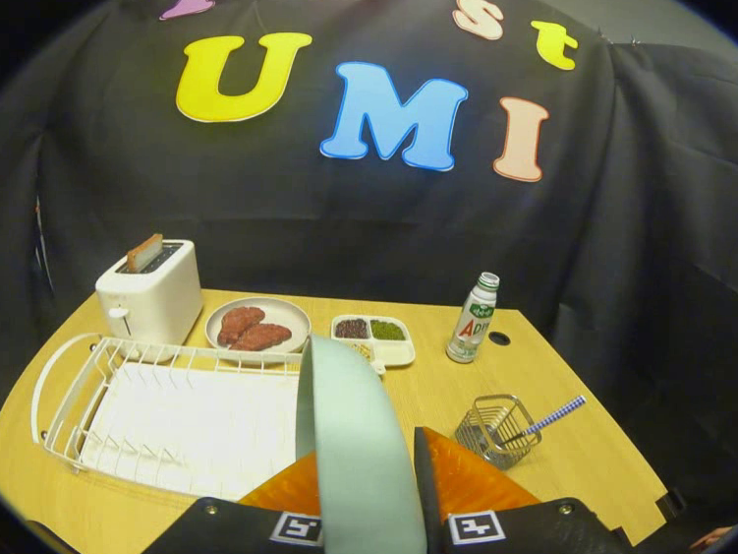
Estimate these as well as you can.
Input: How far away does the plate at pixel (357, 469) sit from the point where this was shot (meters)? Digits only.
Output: 0.072
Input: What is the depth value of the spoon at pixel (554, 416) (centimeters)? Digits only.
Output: 28.9
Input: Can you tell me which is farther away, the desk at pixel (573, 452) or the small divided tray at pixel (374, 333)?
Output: small divided tray
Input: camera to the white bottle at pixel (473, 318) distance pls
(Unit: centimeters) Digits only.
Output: 54.5
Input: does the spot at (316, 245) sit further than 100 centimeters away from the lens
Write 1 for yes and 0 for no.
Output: 0
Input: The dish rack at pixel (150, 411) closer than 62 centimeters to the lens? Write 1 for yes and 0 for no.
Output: 1
